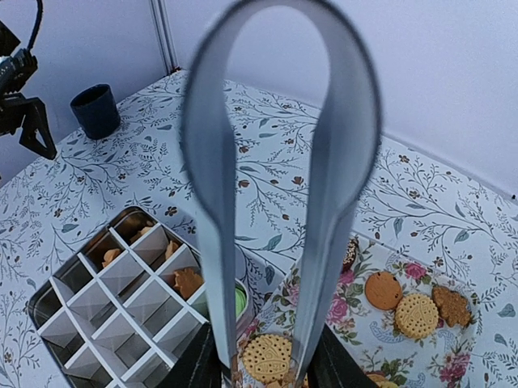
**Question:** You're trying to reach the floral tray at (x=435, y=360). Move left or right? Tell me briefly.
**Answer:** The floral tray at (x=435, y=360) lies to the gripper's right.

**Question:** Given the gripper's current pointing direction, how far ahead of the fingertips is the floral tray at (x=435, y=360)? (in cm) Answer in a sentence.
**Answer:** Measured along the approach axis, the fingertips are short of the floral tray at (x=435, y=360) by 4.6 cm.

